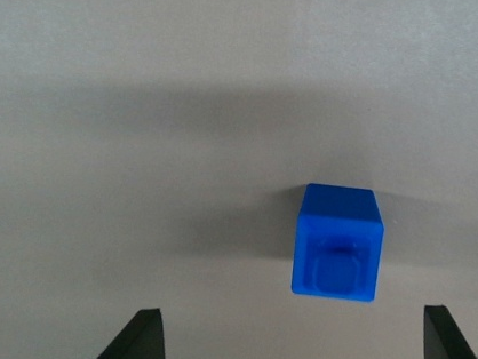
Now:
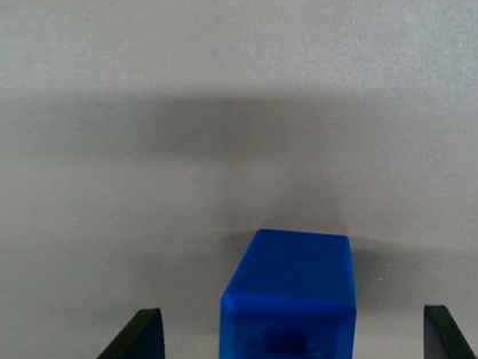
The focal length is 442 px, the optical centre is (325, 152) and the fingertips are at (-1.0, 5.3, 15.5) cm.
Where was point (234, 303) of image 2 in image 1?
[306, 221]
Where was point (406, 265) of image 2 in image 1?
[414, 213]
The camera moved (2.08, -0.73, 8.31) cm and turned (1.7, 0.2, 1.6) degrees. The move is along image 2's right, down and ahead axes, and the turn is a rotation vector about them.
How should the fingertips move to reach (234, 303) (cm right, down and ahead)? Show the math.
Same point in image 1: (306, 221)
Lens distortion: small
Corrected for the turn = (306, 221) rotated by (-1.7, -0.2, -1.6) degrees = (306, 235)
Shift in x = 306 - 234 = 72 px
Pixels from centre = 306 - 325 = -19 px
Depth = (focal length · move right - pixels from centre · move ahead) / shift = (442 · 2.08 - (-19) · 8.31) / 72 = (919.36 - (-157.89)) / 72 = 1077.25 / 72 = 15.0 cm
Right of the camera = (x - centre x) · depth / focal length = (234 - 325) · 15.0 / 442 = -3.1 cm
Down from the camera = (y - centre y) · depth / focal length = (303 - 152) · 15.0 / 442 = 5.1 cm
Offset = (right, down, depth) - fingertips = (-3.1, 5.1, 15.0) - (-1.0, 5.3, 15.5) = (-2.1, -0.2, -0.5) cm
If I closed now, would that point be between the fingertips? maybe
